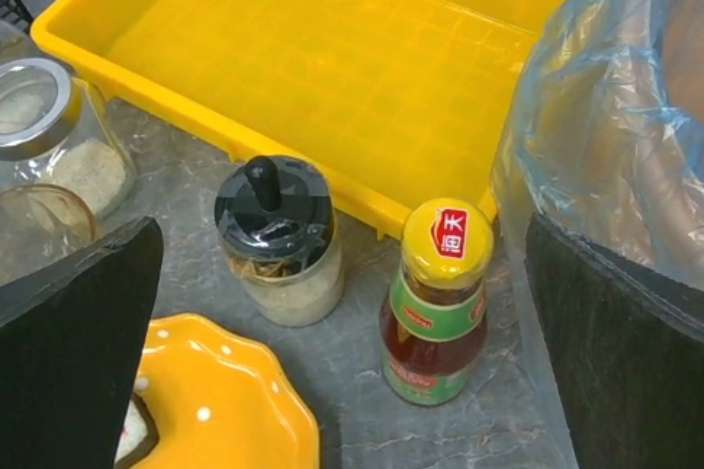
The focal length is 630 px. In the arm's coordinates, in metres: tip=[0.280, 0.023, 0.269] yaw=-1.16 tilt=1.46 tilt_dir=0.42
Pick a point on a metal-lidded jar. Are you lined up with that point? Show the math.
Metal-lidded jar: pixel (35, 125)
Spot straight below the gripper: (372, 428)
Offset right in the image ≈ -0.192 m
Offset up in the image ≈ 0.149 m
Image right, in the arm's axes = (cos(yaw), sin(yaw)) = (cos(-1.16), sin(-1.16)) = (0.399, -0.917)
Image up, in the arm's axes = (-sin(yaw), cos(yaw)) = (0.917, 0.399)
Move = offset right · image right + offset up · image up = -0.192 · (0.399, -0.917) + 0.149 · (0.917, 0.399) = (0.060, 0.236) m
Goal = tip + move = (0.280, 0.023) + (0.060, 0.236) = (0.340, 0.259) m
Length of the move = √(0.060² + 0.236²) = 0.244 m
Lined up (within 0.02 m)? 0.244 ≥ 0.02, so no
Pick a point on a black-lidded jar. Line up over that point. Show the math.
Black-lidded jar: pixel (275, 217)
Spot straight below the gripper: (372, 428)
Offset right in the image ≈ -0.045 m
Offset up in the image ≈ 0.083 m
Image right, in the arm's axes = (cos(yaw), sin(yaw)) = (cos(-1.16), sin(-1.16)) = (0.399, -0.917)
Image up, in the arm's axes = (-sin(yaw), cos(yaw)) = (0.917, 0.399)
Move = offset right · image right + offset up · image up = -0.045 · (0.399, -0.917) + 0.083 · (0.917, 0.399) = (0.058, 0.074) m
Goal = tip + move = (0.280, 0.023) + (0.058, 0.074) = (0.338, 0.097) m
Length of the move = √(0.058² + 0.074²) = 0.094 m
Lined up before the move (within 0.02 m)? 0.094 ≥ 0.02, so no
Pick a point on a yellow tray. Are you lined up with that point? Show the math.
Yellow tray: pixel (312, 28)
Spot straight below the gripper: (372, 428)
Offset right in the image ≈ -0.045 m
Offset up in the image ≈ 0.318 m
Image right, in the arm's axes = (cos(yaw), sin(yaw)) = (cos(-1.16), sin(-1.16)) = (0.399, -0.917)
Image up, in the arm's axes = (-sin(yaw), cos(yaw)) = (0.917, 0.399)
Move = offset right · image right + offset up · image up = -0.045 · (0.399, -0.917) + 0.318 · (0.917, 0.399) = (0.274, 0.168) m
Goal = tip + move = (0.280, 0.023) + (0.274, 0.168) = (0.554, 0.191) m
Length of the move = √(0.274² + 0.168²) = 0.321 m
Lined up (within 0.02 m)? 0.321 ≥ 0.02, so no
